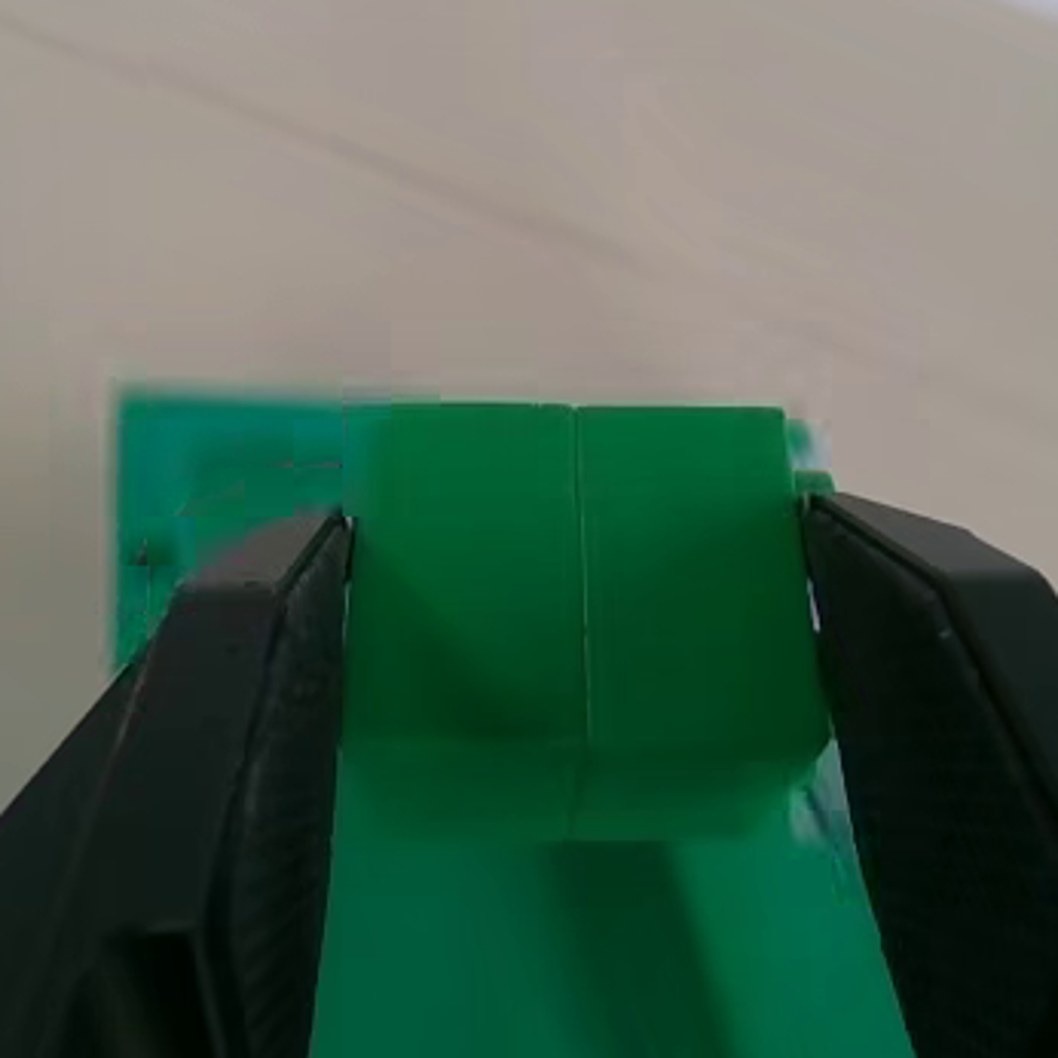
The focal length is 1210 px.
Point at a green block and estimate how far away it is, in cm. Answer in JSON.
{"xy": [704, 698], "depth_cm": 9.6}
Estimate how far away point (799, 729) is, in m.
0.095
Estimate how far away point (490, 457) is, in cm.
10.1
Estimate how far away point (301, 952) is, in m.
0.076
